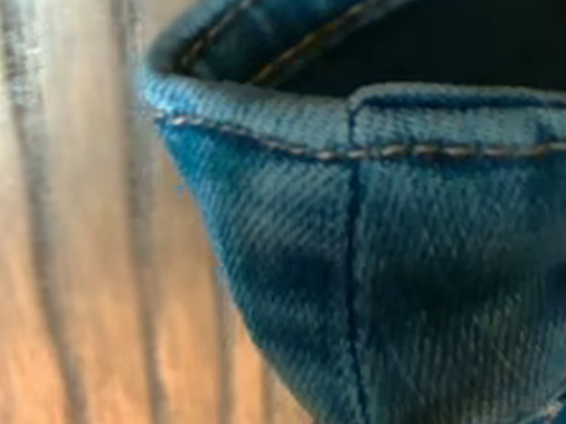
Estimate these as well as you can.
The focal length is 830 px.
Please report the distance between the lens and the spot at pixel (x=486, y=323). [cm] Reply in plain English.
The camera is separated from the spot at pixel (x=486, y=323) by 8.3 cm.
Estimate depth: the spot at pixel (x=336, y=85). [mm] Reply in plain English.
From the lens, the spot at pixel (x=336, y=85) is about 94 mm away.
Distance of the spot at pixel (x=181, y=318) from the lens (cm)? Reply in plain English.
Along the camera's viewing axis, the spot at pixel (x=181, y=318) is 12.2 cm out.
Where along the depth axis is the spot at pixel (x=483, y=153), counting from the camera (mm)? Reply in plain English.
The camera is separated from the spot at pixel (x=483, y=153) by 79 mm.
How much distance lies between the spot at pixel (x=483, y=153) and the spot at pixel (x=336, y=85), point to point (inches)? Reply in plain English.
The Euclidean distance from the spot at pixel (x=483, y=153) to the spot at pixel (x=336, y=85) measures 0.9 in.
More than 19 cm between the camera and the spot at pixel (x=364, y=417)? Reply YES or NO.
NO
